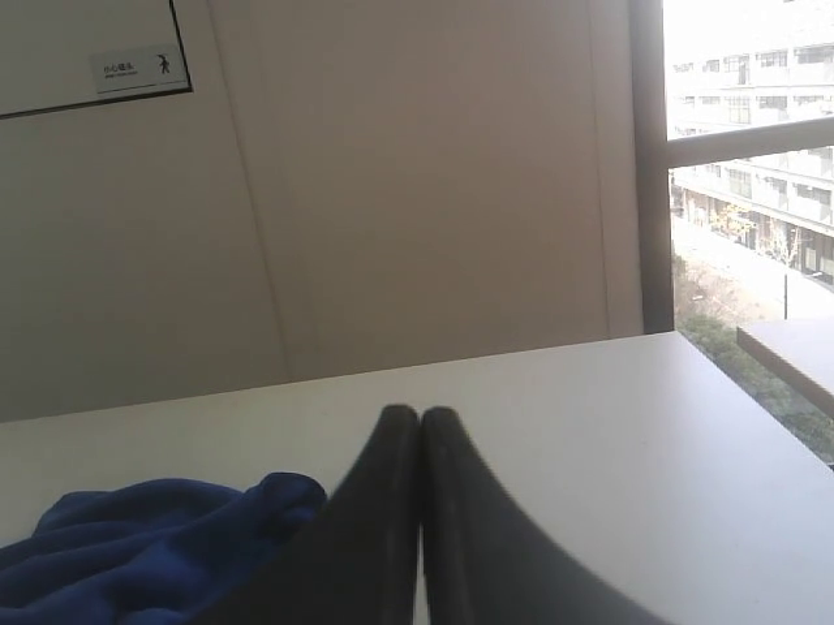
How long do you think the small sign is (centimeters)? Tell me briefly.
Approximately 12.9 cm.

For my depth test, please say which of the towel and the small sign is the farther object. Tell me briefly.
The small sign, by depth.

